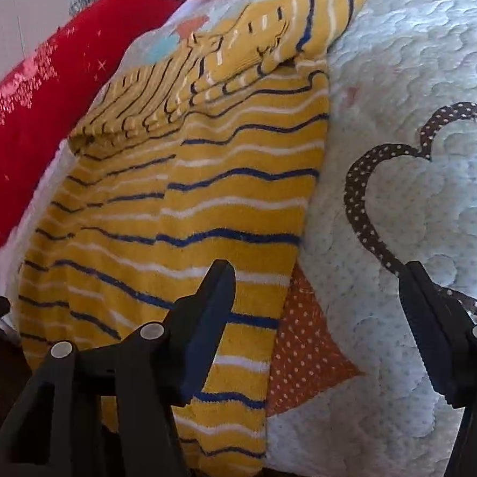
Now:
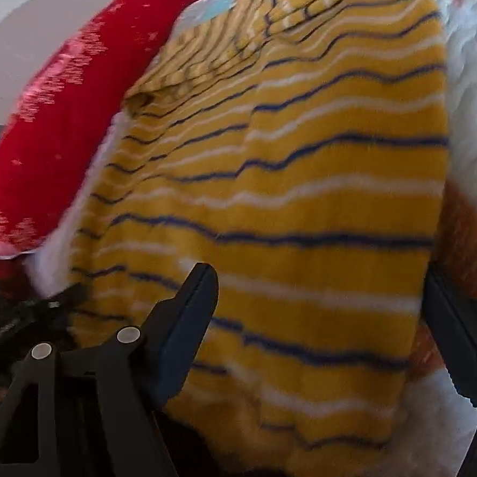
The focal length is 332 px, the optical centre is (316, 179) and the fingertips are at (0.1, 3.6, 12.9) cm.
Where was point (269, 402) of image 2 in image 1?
[178, 421]
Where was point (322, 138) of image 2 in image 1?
[212, 228]
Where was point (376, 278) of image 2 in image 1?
[241, 345]
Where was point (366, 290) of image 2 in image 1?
[234, 354]
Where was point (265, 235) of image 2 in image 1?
[168, 300]
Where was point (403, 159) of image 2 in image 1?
[265, 255]
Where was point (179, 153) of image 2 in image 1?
[111, 207]
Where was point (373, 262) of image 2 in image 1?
[240, 332]
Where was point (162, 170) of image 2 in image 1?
[97, 221]
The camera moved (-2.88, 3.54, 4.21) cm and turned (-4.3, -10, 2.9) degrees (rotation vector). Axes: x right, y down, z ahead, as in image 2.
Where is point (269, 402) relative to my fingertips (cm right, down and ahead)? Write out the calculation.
In image 1: (178, 421)
Lens distortion: too large to triangulate
Depth ≈ 11.6 cm
Right of the camera ≈ -2.0 cm
Down from the camera ≈ 9.4 cm
Offset = (right, down, depth) − fingertips = (-2.0, 9.4, 11.6) − (0.1, 3.6, 12.9) = (-2.1, 5.8, -1.3) cm
Would closing now pinch that exact spot? no
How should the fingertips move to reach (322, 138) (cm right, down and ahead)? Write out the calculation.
In image 1: (212, 228)
Lens distortion: small
Without the rotation = (212, 228) rotated by (4.3, 10, -2.9) degrees = (275, 205)
Disparity in y = 205 − 138 = 67 px
Pixels from centre = 205 − 179 = 26 px
Depth = (focal length × move down − pixels from centre × move ahead) / disparity = (332 × 3.54 − 26 × 4.21) / 67 = (1175.28 − 109.46) / 67 = 1065.82 / 67 = 15.9 cm
Right of the camera = (x − centre x) × depth / focal length = (322 − 316) × 15.9 / 332 = 0.3 cm
Down from the camera = (y − centre y) × depth / focal length = (138 − 179) × 15.9 / 332 = -2.0 cm
Offset = (right, down, depth) − fingertips = (0.3, -2.0, 15.9) − (0.1, 3.6, 12.9) = (0.2, -5.6, 3.0) cm
Would closing now pinch that exact spot? no
